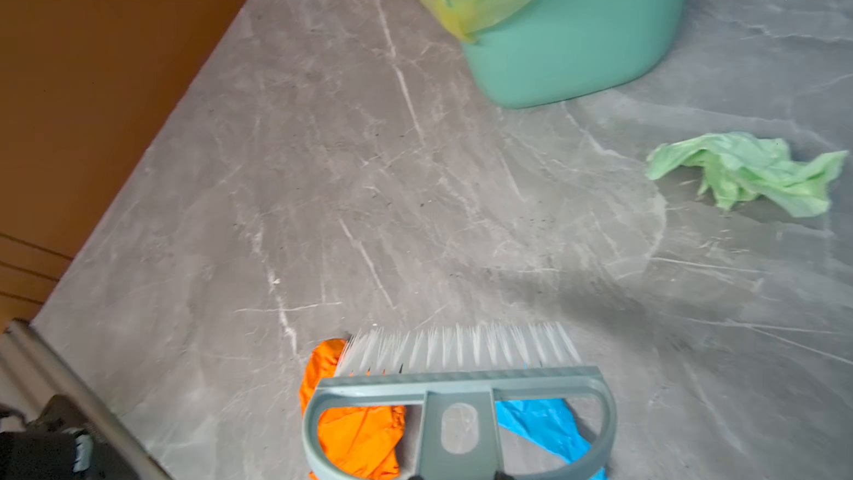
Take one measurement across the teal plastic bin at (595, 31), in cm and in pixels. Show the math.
Real span: about 16.9 cm
Edge pixels: (467, 58), (683, 2)
Span in pixels = sqrt((683 - 467)^2 + (58 - 2)^2) = 223 px
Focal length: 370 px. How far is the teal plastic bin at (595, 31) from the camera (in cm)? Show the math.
Distance = focal length * real span / span in pixels = 370 * 16.9 / 223 = 28.0 cm
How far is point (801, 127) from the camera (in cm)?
26.8
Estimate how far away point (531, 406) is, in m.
0.259
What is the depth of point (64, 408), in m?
0.428
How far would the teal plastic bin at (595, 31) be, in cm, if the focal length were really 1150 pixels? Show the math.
Distance = focal length * real span / span in pixels = 1150 * 16.9 / 223 = 87.2 cm
